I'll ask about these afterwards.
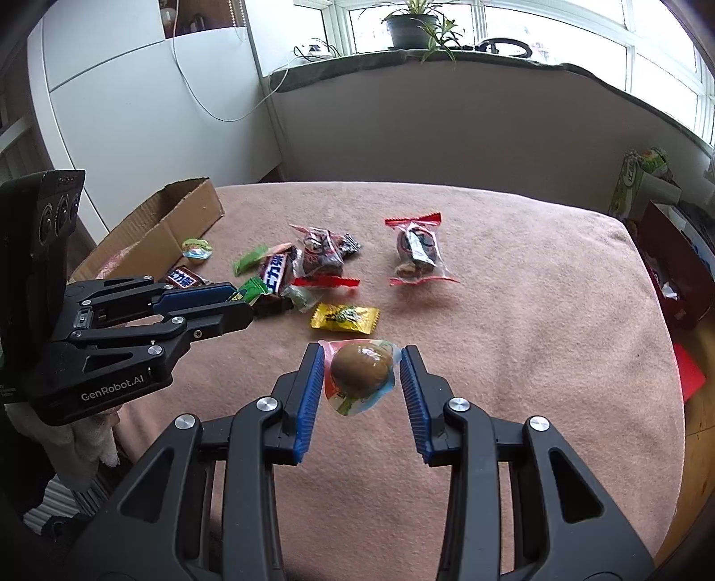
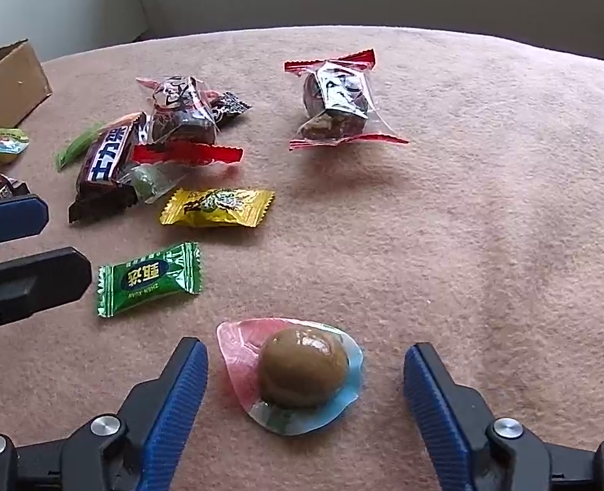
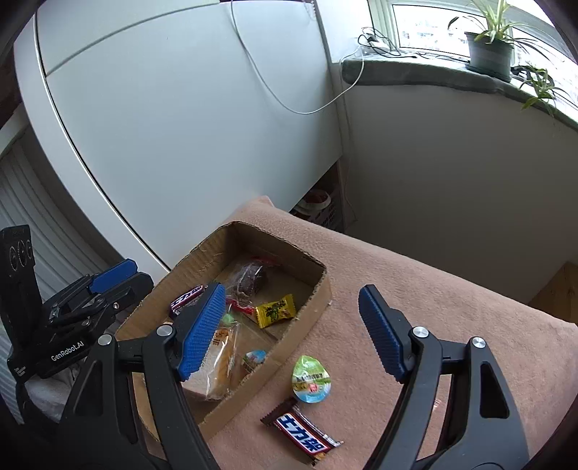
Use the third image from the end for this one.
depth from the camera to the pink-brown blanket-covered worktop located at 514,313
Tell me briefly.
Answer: Looks like 186 millimeters.
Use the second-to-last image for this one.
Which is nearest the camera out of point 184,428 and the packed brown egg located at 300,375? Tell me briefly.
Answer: Should be point 184,428.
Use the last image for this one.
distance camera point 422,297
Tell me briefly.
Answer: Estimated at 214 millimeters.
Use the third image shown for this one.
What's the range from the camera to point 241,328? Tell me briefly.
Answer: Roughly 239 millimeters.
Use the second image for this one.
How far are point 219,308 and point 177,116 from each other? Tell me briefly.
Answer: Best guess: 96 millimeters.
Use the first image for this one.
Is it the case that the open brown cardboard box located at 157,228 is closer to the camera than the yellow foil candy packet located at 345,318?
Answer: Nope.
